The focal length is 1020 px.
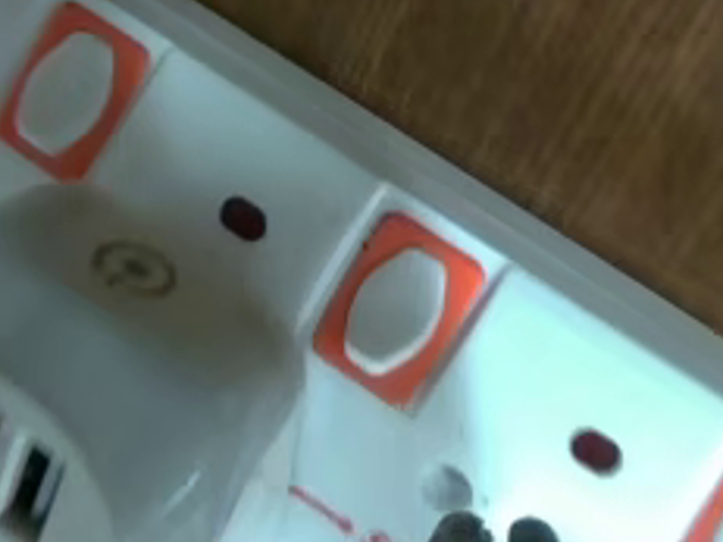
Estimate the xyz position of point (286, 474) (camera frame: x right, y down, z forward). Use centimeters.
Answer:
(-1.0, 2.7, 14.3)

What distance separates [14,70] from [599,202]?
0.274 feet

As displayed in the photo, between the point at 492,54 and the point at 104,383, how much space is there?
6.8 cm

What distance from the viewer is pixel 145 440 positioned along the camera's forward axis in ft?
0.375

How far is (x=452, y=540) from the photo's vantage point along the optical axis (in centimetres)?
8.7

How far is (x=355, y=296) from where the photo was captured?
0.134 metres

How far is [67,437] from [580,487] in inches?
2.41

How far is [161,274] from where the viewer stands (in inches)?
4.84

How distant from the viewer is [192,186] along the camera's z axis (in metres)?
0.139

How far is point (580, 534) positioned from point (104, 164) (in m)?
0.080

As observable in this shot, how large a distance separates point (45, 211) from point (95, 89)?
0.96 inches

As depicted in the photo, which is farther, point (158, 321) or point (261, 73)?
point (261, 73)

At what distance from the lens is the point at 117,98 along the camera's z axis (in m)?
0.142

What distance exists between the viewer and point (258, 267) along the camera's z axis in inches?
5.40

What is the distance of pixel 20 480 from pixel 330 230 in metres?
0.046

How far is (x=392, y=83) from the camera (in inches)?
5.91

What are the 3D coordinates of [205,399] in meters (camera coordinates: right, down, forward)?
(-0.017, 0.014, 0.117)

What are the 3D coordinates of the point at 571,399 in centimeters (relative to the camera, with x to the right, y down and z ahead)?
(2.7, 1.6, 12.8)

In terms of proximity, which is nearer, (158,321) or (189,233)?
(158,321)

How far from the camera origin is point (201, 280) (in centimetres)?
12.7
